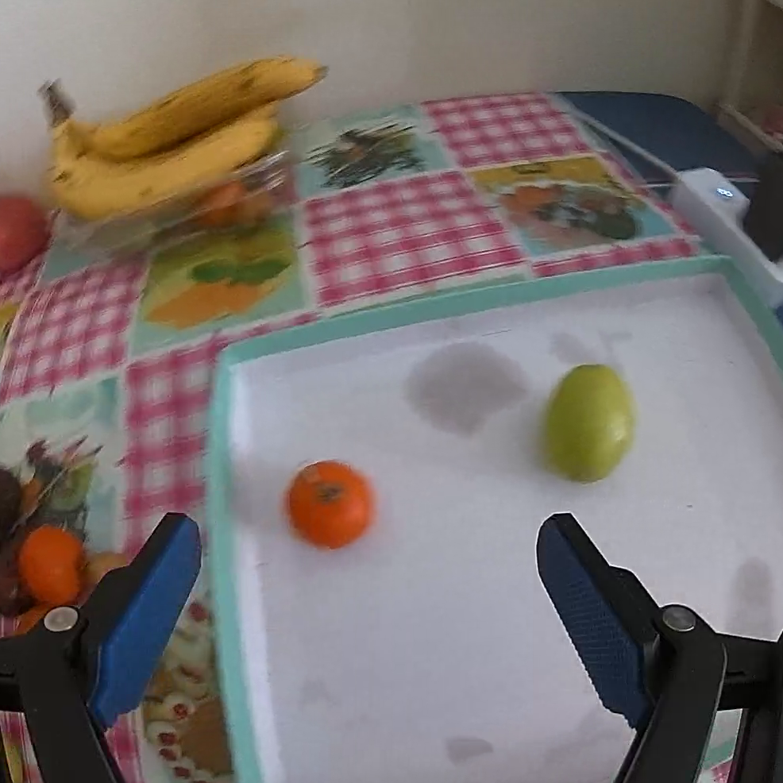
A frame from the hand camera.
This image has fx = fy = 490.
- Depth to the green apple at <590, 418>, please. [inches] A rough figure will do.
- 7 inches
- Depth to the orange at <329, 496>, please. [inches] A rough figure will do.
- 7 inches
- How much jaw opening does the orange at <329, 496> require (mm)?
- 34 millimetres
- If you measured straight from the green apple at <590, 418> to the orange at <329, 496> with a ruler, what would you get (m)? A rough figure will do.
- 0.11 metres
